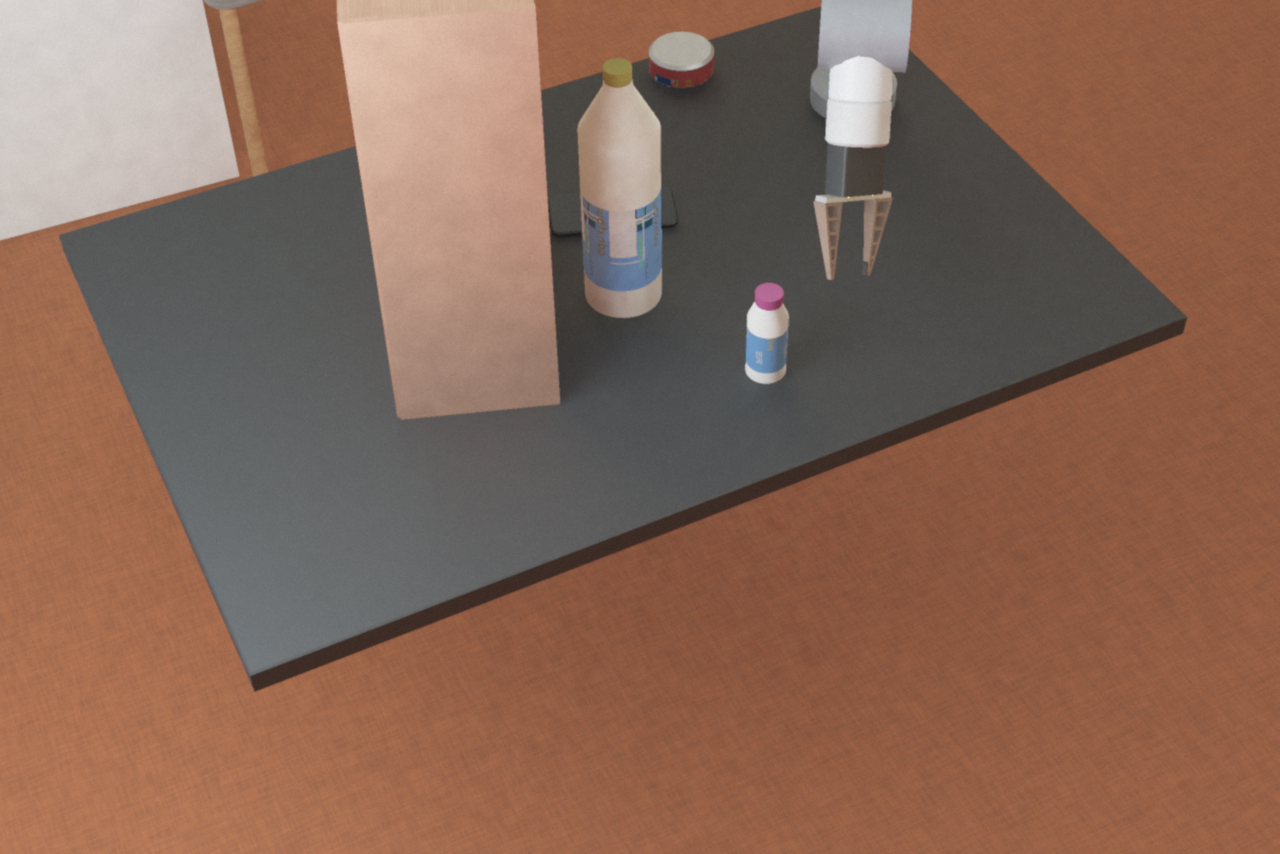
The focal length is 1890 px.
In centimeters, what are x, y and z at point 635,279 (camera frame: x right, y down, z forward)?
(-0.5, -16.4, 210.0)

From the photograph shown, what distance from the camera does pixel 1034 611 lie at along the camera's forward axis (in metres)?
2.816

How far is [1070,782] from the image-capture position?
8.551ft

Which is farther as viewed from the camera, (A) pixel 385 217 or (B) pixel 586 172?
(B) pixel 586 172

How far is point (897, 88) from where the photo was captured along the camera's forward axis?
2.435 m

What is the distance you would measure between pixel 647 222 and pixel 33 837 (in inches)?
49.36

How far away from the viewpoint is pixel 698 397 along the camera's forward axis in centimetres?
204.8

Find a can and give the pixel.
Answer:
[681,60]

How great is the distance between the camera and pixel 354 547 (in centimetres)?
190.6

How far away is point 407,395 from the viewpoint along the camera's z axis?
2006 millimetres

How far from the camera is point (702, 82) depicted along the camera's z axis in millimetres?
2441

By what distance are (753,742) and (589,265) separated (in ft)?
2.827

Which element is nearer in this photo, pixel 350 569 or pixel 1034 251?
pixel 350 569

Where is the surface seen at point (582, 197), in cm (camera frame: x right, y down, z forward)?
(-6.2, -24.9, 205.1)

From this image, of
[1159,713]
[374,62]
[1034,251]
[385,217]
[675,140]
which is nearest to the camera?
[374,62]

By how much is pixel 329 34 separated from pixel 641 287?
6.557 feet

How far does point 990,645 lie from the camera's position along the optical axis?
2773mm

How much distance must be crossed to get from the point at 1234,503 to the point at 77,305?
198.4 centimetres
